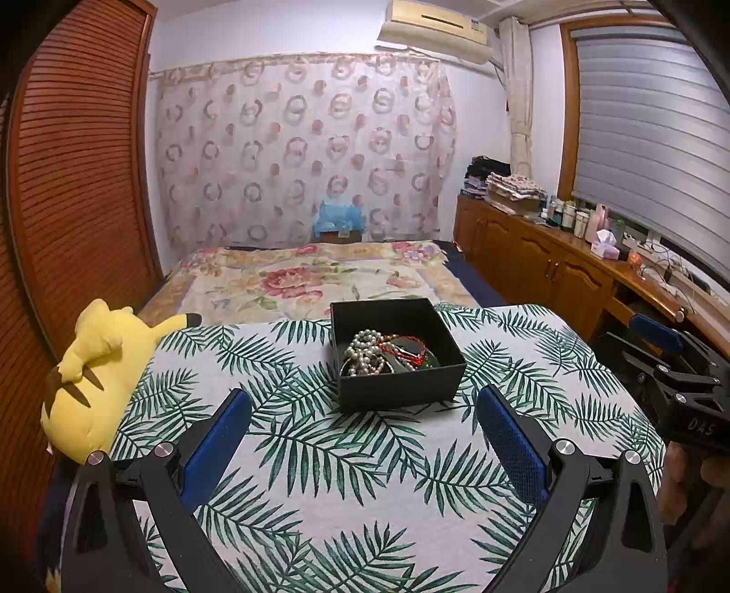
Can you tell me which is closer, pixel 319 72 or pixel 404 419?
pixel 404 419

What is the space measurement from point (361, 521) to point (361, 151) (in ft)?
7.04

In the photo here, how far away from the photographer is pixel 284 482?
0.21 metres

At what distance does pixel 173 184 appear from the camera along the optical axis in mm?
1625

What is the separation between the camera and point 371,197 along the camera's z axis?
2.04 meters

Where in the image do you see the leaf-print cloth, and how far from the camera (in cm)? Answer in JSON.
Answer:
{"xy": [320, 456], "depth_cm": 23.4}

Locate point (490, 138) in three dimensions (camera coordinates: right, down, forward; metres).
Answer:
(1.071, -1.464, 1.881)

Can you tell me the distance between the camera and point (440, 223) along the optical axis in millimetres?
2265

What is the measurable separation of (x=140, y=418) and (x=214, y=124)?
82.59 inches

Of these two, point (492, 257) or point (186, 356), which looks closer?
point (186, 356)

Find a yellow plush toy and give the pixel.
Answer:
[96,374]

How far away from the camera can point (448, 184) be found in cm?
209.1

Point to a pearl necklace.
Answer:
(365,351)

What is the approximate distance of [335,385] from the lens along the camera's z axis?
312 millimetres

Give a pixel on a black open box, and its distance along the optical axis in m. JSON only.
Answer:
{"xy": [402, 382], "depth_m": 0.262}

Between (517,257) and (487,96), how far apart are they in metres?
1.49

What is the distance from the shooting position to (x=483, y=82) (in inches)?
63.32

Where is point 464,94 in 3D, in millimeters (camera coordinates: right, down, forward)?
(807, -1751, 1668)

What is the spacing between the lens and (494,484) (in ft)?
0.68

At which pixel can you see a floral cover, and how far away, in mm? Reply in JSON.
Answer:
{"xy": [310, 278], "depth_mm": 1176}

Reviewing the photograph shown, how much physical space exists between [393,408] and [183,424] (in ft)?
0.77

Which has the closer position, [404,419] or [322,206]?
[404,419]
